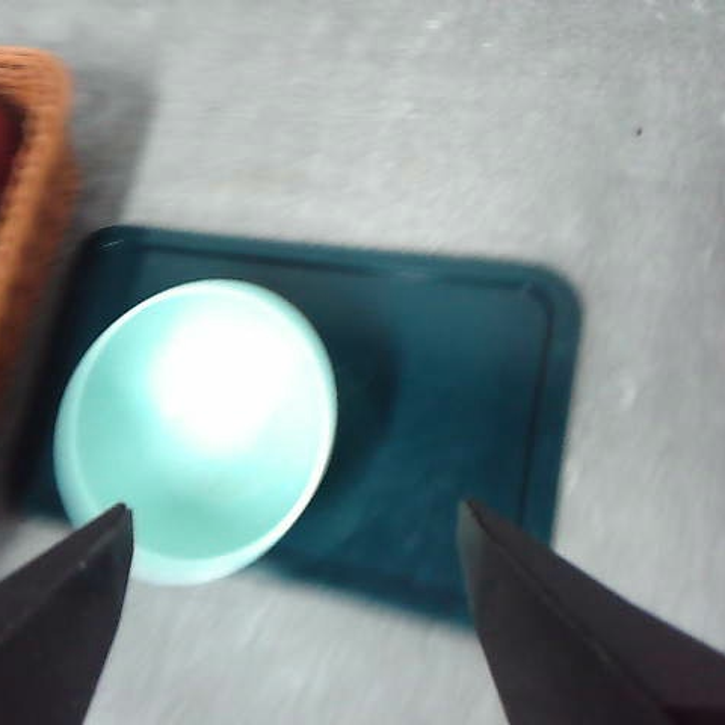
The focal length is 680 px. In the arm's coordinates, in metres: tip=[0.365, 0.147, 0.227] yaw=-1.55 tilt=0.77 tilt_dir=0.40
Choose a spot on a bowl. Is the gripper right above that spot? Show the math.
Bowl: at (194, 425)
Spot straight below the gripper: (437, 566)
Gap right in the image ≈ -0.113 m
Gap up in the image ≈ 0.065 m
Image right, in the arm's axes = (cos(yaw), sin(yaw)) = (cos(-1.55), sin(-1.55)) = (0.021, -1.000)
Image up, in the arm's axes = (-sin(yaw), cos(yaw)) = (1.000, 0.021)
Move = gap right × image right + gap up × image up = -0.113 × (0.021, -1.000) + 0.065 × (1.000, 0.021) = (0.063, 0.114) m
Target = tip + move = (0.365, 0.147) + (0.063, 0.114) = (0.428, 0.261) m
Distance to move = √(0.063² + 0.114²) = 0.130 m
Lined up (within 0.02 m)? 0.130 ≥ 0.02, so no
